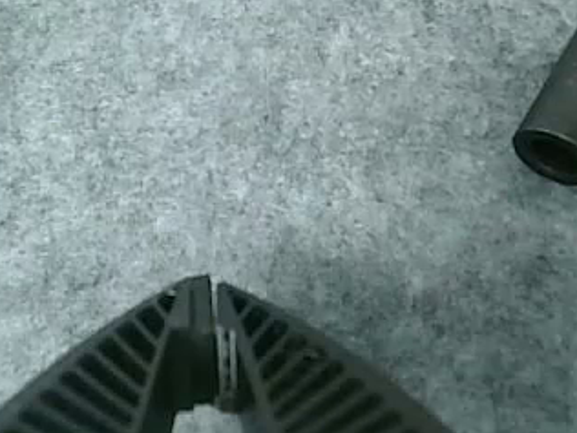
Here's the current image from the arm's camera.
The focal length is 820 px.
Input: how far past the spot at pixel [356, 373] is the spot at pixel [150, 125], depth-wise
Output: roughly 7.7 centimetres
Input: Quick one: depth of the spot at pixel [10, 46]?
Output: roughly 18.7 centimetres
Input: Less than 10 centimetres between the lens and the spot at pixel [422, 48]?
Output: no
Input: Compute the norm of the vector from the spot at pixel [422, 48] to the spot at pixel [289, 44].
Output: roughly 3.0 centimetres
